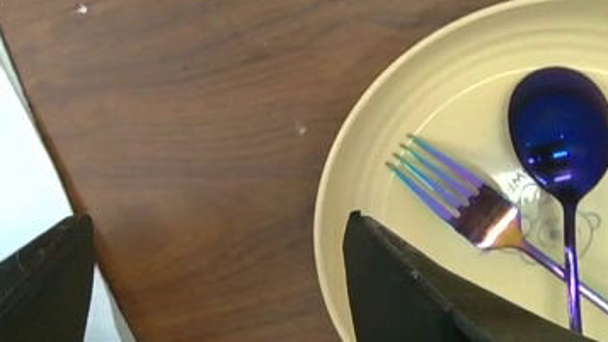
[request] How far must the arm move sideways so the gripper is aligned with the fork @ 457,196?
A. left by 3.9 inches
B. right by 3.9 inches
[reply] B.
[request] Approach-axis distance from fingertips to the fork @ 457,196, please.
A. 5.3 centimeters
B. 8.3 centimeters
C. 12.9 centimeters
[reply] B.
